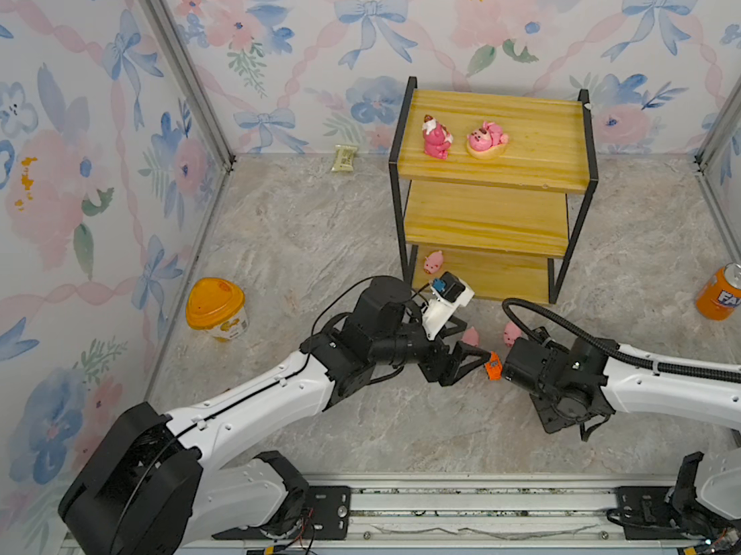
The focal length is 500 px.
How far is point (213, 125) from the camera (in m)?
1.169
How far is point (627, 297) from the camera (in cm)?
98.9
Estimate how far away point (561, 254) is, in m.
0.841
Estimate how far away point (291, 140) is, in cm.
122.5
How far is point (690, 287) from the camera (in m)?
1.005
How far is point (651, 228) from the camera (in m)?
1.094
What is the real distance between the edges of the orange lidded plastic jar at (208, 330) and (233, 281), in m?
0.089
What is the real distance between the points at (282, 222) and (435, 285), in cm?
54.1
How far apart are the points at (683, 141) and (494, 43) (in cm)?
55.2
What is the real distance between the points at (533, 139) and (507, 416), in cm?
46.5
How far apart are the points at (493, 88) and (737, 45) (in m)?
0.501
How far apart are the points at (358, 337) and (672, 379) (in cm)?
36.7
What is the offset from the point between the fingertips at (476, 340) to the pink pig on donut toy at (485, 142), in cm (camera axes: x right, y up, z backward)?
0.8, 30.2, 5.5
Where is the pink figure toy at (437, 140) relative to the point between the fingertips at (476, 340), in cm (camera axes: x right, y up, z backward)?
-6.1, 30.4, 6.7
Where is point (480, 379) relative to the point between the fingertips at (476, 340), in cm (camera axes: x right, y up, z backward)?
1.4, -9.7, -10.6
